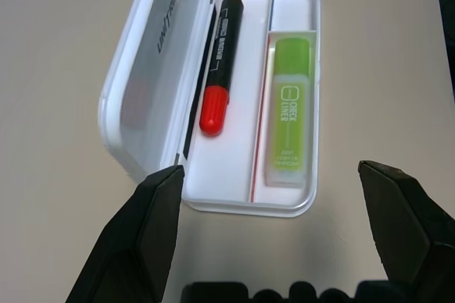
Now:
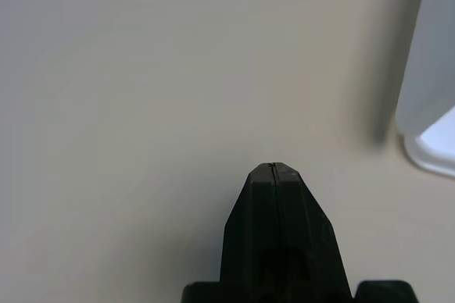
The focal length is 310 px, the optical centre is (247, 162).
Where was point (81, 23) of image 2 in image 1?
out of view
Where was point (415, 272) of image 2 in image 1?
out of view
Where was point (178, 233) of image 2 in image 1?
out of view
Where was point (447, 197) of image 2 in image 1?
[215, 231]
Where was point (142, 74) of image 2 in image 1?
out of view
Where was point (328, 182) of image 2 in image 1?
hidden
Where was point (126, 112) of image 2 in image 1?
out of view
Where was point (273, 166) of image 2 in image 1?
on the gripper
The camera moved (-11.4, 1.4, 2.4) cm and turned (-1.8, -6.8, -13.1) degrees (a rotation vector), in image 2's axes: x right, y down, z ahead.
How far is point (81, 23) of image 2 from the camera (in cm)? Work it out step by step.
Match in image 1: out of view, so can't triangulate
Estimated depth ≈ 25.0 cm
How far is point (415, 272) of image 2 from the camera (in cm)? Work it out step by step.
Match in image 1: out of view, so can't triangulate
Estimated depth ≈ 15.3 cm
